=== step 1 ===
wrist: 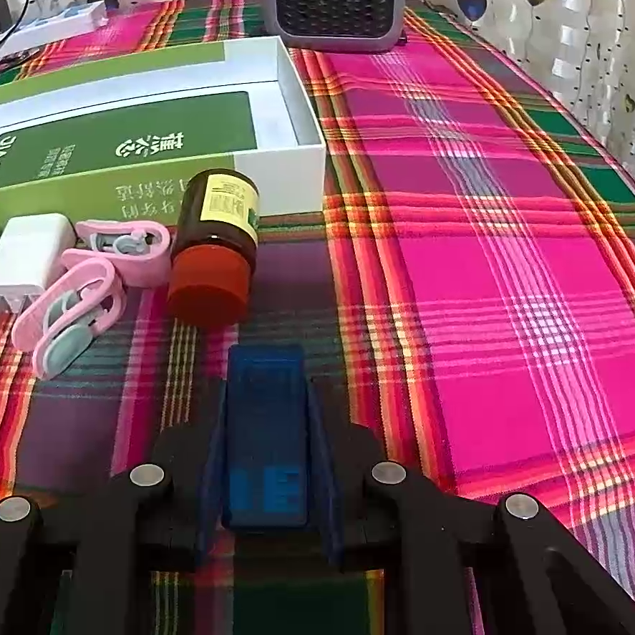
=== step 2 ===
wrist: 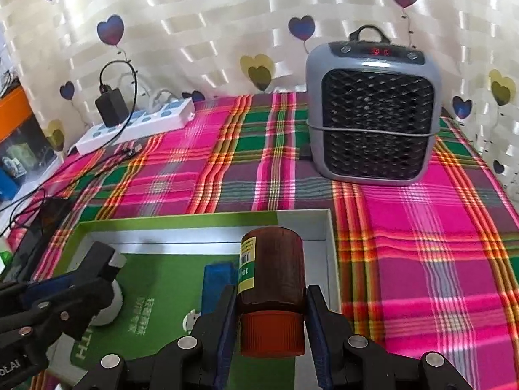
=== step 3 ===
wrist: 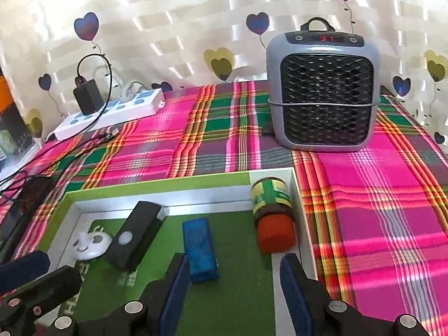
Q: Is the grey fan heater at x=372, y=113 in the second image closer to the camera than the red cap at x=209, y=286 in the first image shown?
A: Nope
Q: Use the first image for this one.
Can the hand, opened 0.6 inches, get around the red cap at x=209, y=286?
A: Nope
